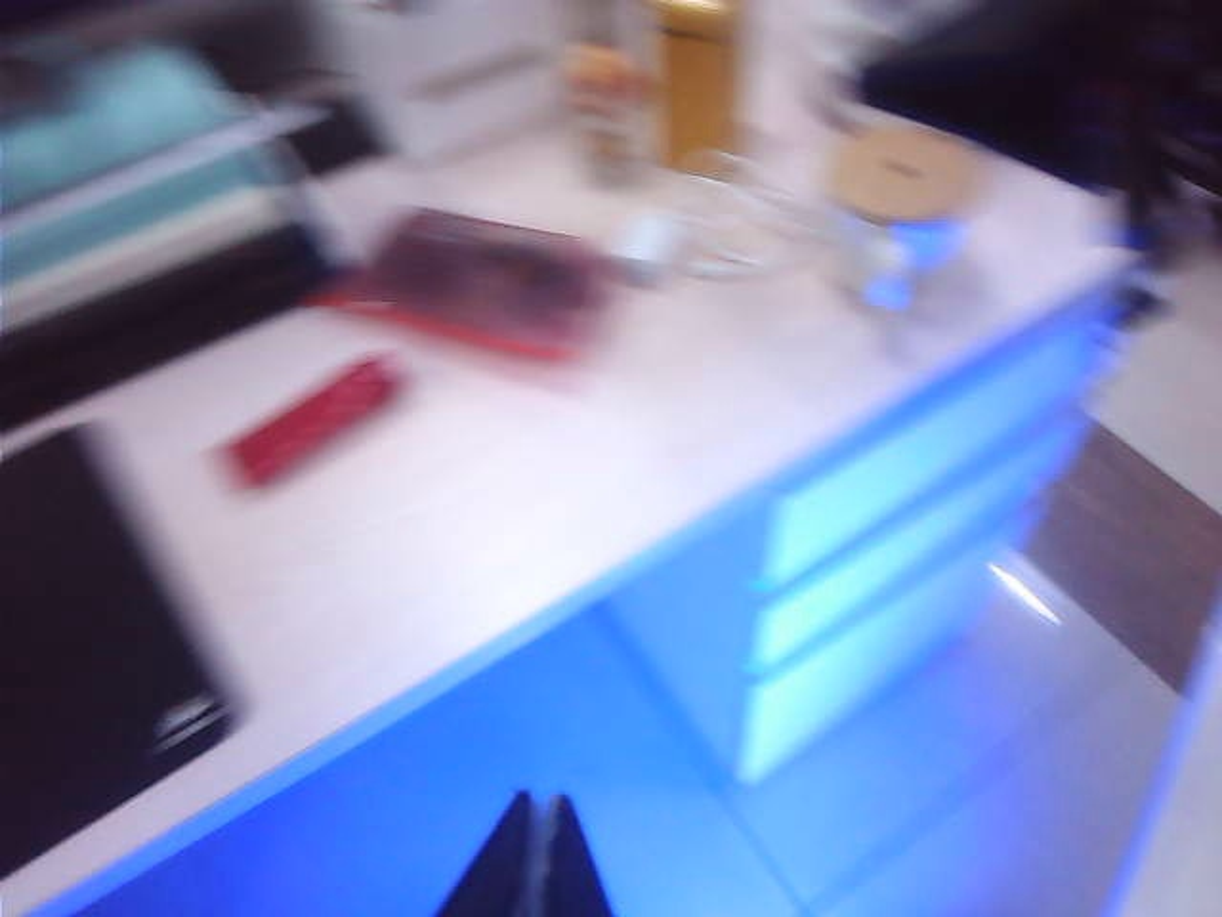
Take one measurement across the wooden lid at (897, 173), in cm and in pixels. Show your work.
Physical size: about 9.4 cm
Edges: (831, 173), (976, 173)
Size in pixels = 976 - 831 = 145 px
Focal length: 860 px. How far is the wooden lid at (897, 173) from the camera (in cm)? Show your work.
Depth = focal length * physical size / size in pixels = 860 * 9.4 / 145 = 55.8 cm
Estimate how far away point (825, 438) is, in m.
0.557
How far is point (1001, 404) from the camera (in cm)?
69.3
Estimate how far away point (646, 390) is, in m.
0.584
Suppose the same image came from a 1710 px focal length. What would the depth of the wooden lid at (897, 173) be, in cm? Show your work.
Depth = focal length * physical size / size in pixels = 1710 * 9.4 / 145 = 110.9 cm
